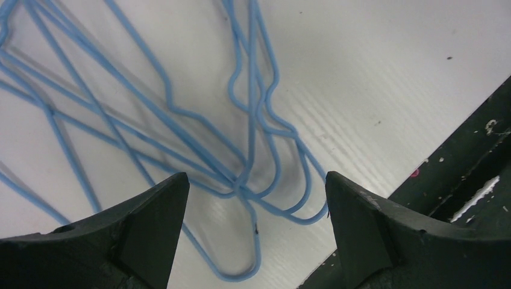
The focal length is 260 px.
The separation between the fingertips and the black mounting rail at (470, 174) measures 6.5 in.
